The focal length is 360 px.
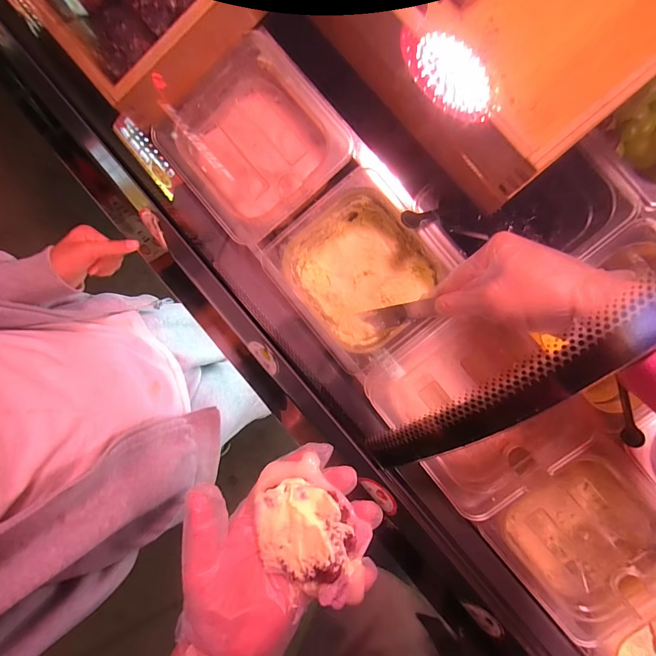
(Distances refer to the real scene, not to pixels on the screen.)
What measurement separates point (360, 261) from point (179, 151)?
0.758 feet

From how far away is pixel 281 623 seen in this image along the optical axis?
278 millimetres

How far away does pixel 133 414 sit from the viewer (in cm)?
40.7

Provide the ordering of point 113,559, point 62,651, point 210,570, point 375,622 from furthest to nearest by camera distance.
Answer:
1. point 62,651
2. point 375,622
3. point 113,559
4. point 210,570

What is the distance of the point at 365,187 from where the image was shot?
0.376m

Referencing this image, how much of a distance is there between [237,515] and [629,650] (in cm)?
48.0

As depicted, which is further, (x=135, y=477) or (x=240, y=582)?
(x=135, y=477)

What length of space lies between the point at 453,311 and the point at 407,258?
11.0cm

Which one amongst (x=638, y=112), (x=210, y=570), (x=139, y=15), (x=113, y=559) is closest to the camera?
(x=210, y=570)

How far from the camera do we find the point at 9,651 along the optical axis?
319 mm

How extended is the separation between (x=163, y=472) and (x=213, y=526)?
173 millimetres

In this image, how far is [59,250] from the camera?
0.405 metres

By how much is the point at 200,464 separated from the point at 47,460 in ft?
0.624

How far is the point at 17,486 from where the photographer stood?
0.294 metres

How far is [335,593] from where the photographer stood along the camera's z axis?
258 millimetres

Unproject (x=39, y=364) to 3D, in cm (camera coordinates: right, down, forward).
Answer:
(-26.9, 3.4, 33.4)

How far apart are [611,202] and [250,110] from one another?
15.03 inches

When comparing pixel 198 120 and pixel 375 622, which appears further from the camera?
pixel 375 622

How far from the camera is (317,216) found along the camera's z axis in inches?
14.88

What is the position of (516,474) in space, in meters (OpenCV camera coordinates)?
(0.187, 0.146, 0.356)

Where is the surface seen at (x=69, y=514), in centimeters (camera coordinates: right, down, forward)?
(-23.6, 17.1, 32.7)

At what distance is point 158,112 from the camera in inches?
14.65

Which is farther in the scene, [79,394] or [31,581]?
[79,394]
